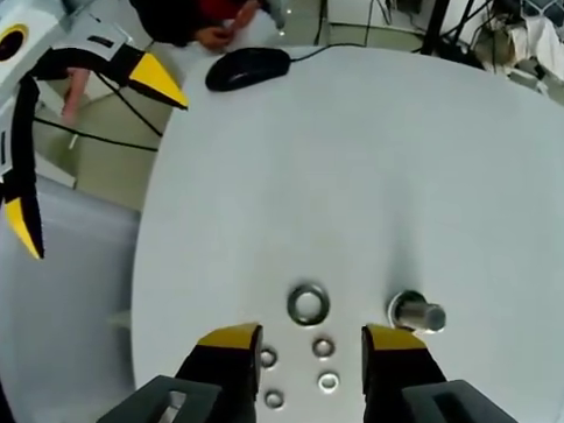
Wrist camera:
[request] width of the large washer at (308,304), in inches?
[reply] approximately 1.4 inches
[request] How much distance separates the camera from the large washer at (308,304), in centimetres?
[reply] approximately 19.6 centimetres
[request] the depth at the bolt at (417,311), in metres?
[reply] approximately 0.138 metres
